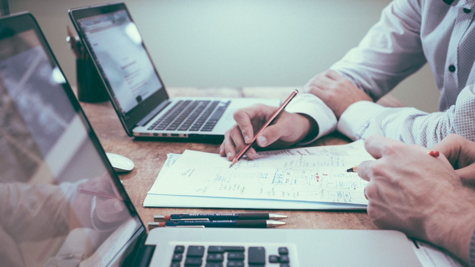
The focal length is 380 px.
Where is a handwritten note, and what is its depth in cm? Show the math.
Location: (264, 178)
Opposite edges: (160, 178), (365, 182)
Size in the image = sqrt((365 - 160)^2 + (182 - 178)^2) = 205 px
Actual size: about 26.1 cm
Depth = focal length * actual size / size in the image = 380 * 26.1 / 205 = 48.4 cm
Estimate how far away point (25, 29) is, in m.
0.331
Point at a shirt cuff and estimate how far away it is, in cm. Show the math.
Location: (314, 113)
Opposite edges: (297, 95), (329, 132)
Size in the image = sqrt((329 - 297)^2 + (132 - 95)^2) = 49 px
Actual size: about 8.3 cm
Depth = focal length * actual size / size in the image = 380 * 8.3 / 49 = 64.4 cm
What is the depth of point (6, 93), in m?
0.313
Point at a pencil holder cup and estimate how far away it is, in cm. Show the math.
Location: (89, 82)
Opposite edges: (80, 58), (96, 101)
Size in the image = sqrt((96 - 80)^2 + (101 - 58)^2) = 46 px
Actual size: about 9.8 cm
Depth = focal length * actual size / size in the image = 380 * 9.8 / 46 = 81.0 cm
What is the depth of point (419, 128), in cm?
56.0
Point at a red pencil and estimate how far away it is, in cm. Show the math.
Location: (264, 127)
Opposite edges: (229, 166), (297, 90)
Size in the image = sqrt((297 - 229)^2 + (166 - 90)^2) = 102 px
Actual size: about 15.0 cm
Depth = focal length * actual size / size in the image = 380 * 15.0 / 102 = 55.9 cm
